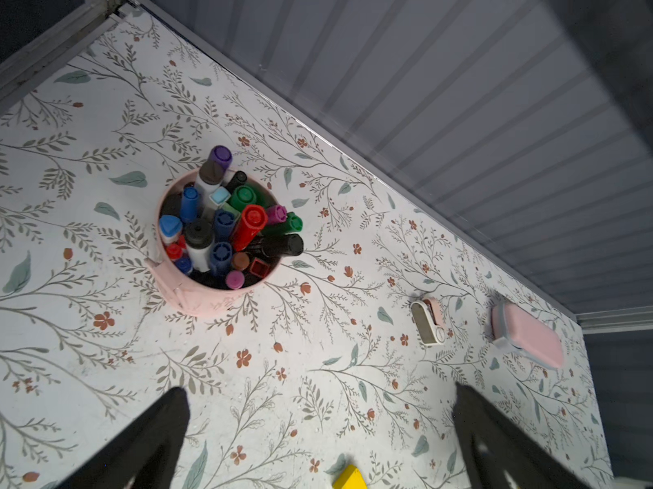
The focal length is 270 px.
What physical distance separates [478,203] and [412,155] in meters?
0.17

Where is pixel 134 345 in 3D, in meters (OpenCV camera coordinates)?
(-0.173, 0.085, 0.241)

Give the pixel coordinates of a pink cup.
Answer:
[198, 296]

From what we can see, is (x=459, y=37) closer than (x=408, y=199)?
Yes

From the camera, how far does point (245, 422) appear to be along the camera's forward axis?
0.27m

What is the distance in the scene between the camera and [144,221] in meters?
0.28

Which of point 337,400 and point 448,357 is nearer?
point 337,400

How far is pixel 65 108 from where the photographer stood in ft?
0.88

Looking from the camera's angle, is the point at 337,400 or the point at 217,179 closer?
the point at 217,179

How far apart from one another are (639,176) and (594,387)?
0.52 meters

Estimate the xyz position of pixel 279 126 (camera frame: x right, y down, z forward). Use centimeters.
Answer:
(-7.2, -16.6, 41.1)

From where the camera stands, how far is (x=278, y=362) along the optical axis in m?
0.30

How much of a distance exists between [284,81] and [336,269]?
297 millimetres

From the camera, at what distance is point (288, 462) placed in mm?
277

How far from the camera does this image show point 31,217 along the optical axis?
0.23 metres

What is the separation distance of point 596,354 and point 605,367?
31 millimetres

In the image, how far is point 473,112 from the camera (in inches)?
16.21

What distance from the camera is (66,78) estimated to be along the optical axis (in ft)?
0.91
